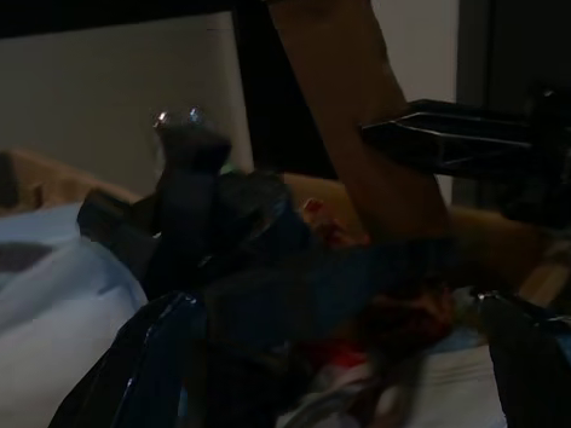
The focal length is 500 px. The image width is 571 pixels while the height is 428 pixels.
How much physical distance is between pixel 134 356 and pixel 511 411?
6.8 cm

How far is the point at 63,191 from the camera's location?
1.202 ft

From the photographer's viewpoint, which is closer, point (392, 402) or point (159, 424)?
point (159, 424)

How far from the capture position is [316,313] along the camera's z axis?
0.153m

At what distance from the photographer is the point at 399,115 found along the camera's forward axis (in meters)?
0.236

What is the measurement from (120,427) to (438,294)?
0.197 m

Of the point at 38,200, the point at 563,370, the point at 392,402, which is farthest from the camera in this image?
the point at 38,200

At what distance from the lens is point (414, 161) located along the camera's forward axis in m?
0.234

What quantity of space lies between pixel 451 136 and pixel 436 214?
47 mm

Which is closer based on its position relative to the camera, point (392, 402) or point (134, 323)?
point (134, 323)

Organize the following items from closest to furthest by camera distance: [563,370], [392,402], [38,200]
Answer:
[563,370] < [392,402] < [38,200]

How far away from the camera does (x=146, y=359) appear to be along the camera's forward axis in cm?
7.7

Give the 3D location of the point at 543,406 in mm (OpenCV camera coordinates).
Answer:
(42, 31, 77)

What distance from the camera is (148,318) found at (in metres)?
0.085

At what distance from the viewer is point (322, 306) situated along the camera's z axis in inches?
6.15

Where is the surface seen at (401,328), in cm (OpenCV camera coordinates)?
(5.8, 5.7, 24.1)

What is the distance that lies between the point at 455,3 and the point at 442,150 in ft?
2.420

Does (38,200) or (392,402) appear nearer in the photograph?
(392,402)

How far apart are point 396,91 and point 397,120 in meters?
0.015

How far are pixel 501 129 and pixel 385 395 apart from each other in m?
0.133

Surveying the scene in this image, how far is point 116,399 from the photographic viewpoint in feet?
0.227

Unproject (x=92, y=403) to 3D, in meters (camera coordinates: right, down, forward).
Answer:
(-0.028, 0.027, 0.069)

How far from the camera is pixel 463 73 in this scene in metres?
0.864
